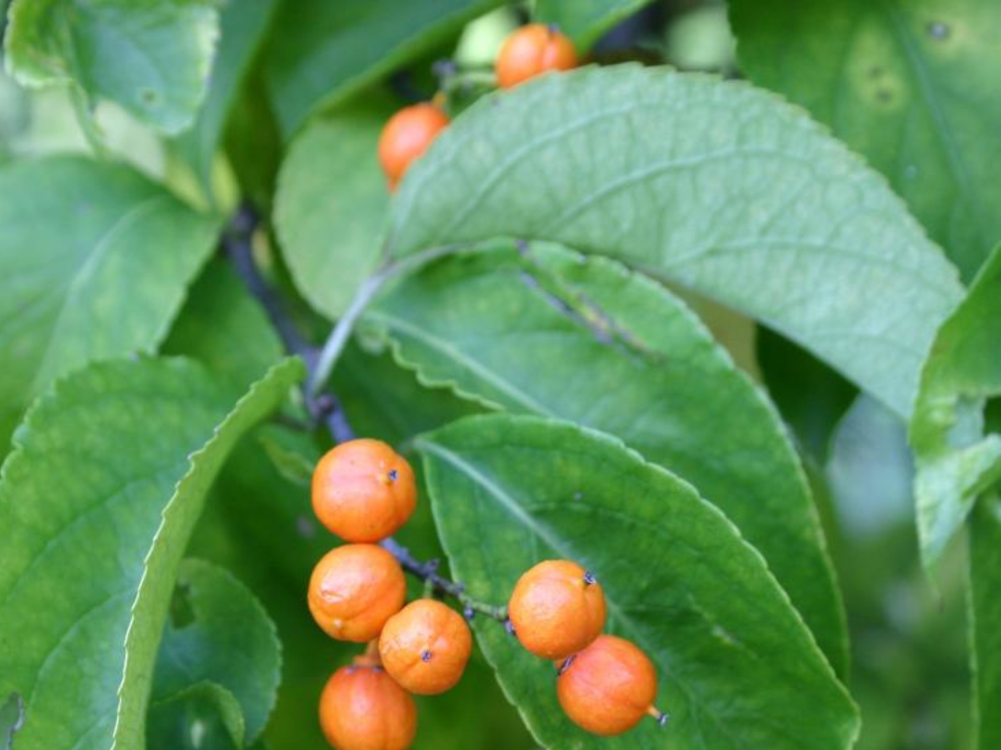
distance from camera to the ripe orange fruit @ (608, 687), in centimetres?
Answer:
about 16.0 centimetres
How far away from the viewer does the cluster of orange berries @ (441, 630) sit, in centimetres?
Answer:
about 16.2 centimetres
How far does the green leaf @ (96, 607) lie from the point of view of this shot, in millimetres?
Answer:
about 167 millimetres
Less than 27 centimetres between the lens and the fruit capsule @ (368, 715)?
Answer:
yep
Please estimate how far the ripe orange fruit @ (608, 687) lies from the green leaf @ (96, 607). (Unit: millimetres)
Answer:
about 38 millimetres
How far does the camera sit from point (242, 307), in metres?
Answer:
about 0.206 metres
